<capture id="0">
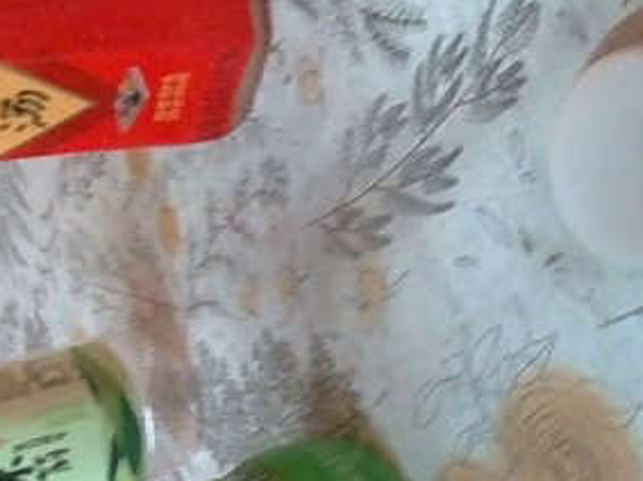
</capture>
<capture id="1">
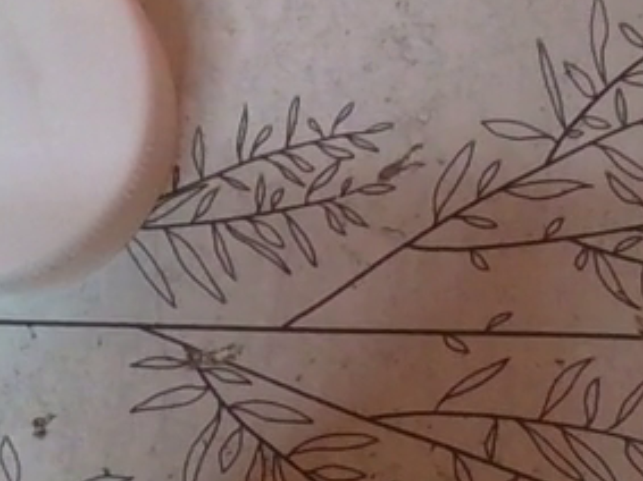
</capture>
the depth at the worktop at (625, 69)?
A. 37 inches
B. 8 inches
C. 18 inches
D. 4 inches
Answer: D.
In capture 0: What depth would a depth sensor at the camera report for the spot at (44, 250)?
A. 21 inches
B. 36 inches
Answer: A.
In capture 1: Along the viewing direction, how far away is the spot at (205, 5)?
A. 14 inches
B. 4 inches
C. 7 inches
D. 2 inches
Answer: B.
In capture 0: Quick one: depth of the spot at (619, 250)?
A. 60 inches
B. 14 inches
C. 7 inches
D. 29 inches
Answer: C.
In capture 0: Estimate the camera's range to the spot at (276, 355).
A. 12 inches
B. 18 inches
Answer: A.
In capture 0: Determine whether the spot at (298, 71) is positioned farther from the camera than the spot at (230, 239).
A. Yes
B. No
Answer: B.
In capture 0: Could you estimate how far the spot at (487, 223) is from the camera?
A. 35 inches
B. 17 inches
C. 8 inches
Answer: C.
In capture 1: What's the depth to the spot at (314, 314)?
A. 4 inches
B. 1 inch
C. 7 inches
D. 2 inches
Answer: A.
